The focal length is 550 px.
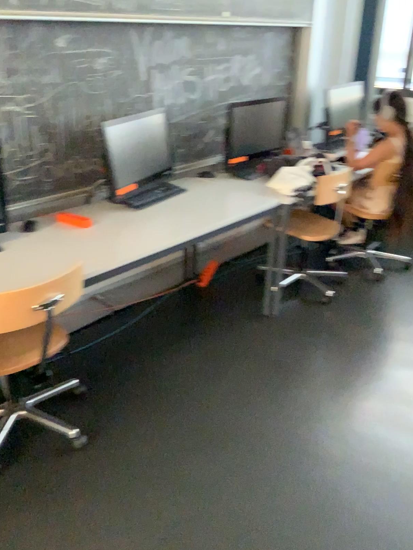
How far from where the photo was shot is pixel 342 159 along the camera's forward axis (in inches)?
136

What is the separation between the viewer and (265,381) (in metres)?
2.72

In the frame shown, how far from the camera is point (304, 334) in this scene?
3.13 m

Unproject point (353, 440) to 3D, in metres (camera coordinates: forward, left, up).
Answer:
(2.35, -0.62, -0.69)

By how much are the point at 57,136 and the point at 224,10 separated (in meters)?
1.30

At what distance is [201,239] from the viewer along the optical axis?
2.57 meters

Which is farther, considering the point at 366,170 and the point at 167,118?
the point at 366,170

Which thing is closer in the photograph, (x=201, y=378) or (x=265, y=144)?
(x=201, y=378)

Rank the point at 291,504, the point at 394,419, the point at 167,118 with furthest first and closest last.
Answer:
the point at 167,118
the point at 394,419
the point at 291,504

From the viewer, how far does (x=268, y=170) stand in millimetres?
3371

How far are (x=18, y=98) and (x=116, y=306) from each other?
1382mm

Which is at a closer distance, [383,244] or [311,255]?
[311,255]

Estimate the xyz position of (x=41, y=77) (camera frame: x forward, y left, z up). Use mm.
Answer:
(2509, 770, 923)

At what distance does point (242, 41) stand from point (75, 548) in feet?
9.92

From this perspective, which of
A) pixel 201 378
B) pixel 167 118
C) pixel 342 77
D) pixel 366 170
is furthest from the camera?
pixel 342 77

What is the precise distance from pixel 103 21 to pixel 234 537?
7.51 ft

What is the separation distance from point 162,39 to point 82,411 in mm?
2027

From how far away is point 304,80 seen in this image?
4077 millimetres

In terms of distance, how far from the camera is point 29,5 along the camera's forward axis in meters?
2.24

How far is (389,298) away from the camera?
11.7 feet

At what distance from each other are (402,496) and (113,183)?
187cm

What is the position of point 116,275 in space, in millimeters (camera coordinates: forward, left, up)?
(2187, 361, -3)

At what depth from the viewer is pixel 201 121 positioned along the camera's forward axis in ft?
11.4
